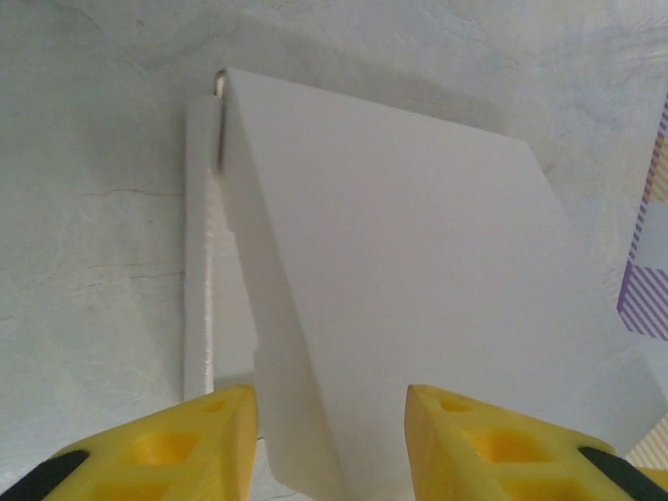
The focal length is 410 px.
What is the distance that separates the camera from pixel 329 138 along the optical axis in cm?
15.2

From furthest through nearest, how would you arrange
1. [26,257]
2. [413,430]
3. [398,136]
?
[398,136], [26,257], [413,430]

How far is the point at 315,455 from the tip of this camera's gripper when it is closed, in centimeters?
2.5

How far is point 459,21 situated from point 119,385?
0.840 feet

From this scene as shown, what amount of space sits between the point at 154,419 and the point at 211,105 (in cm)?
10.7

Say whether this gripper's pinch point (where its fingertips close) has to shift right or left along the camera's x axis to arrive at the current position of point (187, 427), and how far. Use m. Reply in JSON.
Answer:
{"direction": "left", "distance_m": 0.025}

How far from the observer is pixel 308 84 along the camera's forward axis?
183 millimetres

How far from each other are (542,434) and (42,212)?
0.150 m

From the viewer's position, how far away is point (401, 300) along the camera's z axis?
0.437 ft

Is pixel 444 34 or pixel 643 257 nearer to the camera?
pixel 444 34

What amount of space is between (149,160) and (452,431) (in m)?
0.134

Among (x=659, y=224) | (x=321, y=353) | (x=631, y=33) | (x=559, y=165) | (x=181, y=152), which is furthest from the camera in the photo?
(x=659, y=224)

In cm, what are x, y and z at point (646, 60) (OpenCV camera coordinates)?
(32.7, -19.7, 41.7)

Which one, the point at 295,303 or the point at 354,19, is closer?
the point at 295,303

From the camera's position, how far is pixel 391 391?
114mm

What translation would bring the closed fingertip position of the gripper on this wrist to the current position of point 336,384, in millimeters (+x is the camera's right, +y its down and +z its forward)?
(1, -1, 14)

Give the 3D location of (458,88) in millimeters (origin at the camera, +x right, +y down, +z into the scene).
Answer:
(79, -99, 246)

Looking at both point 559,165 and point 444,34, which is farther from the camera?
point 559,165

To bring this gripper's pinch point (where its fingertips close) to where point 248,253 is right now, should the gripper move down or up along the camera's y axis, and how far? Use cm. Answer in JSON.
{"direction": "up", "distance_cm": 3.5}

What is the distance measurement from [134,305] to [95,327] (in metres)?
0.015

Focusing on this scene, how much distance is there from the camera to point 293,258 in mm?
120

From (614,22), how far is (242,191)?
0.400 m

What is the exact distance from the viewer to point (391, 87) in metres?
0.214

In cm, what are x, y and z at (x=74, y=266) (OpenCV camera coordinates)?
(-8.7, 0.5, 14.0)

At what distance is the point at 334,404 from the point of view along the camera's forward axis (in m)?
0.104

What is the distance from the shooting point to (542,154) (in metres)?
0.321

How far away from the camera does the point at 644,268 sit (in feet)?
1.767
